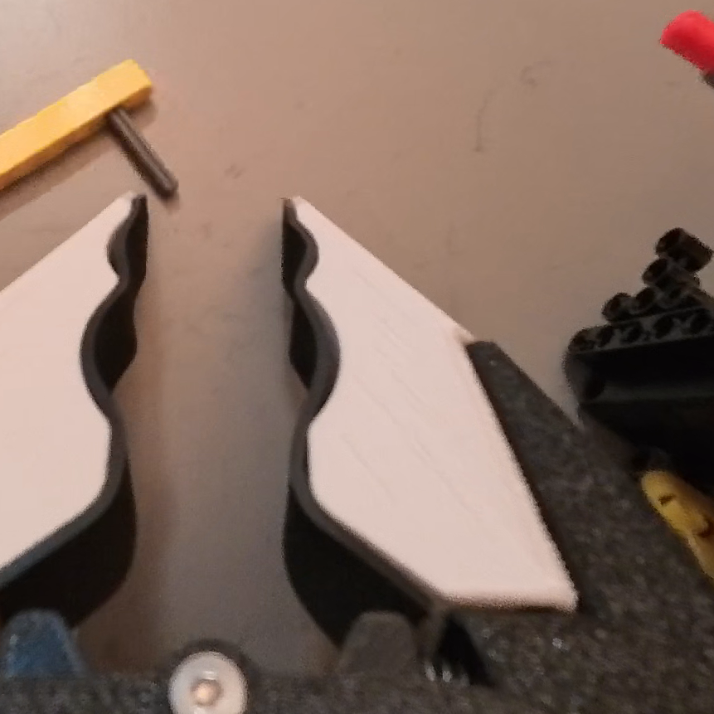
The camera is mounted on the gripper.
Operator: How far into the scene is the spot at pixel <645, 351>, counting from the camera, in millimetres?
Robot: approx. 154mm
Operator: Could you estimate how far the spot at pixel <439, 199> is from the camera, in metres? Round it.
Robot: approx. 0.17m
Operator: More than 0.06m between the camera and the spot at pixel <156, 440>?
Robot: yes
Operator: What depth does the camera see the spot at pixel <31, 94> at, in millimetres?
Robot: approx. 139mm
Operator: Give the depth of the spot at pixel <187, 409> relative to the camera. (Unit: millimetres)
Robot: approx. 145mm
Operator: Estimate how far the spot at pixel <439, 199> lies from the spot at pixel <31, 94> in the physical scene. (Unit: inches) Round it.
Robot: approx. 4in
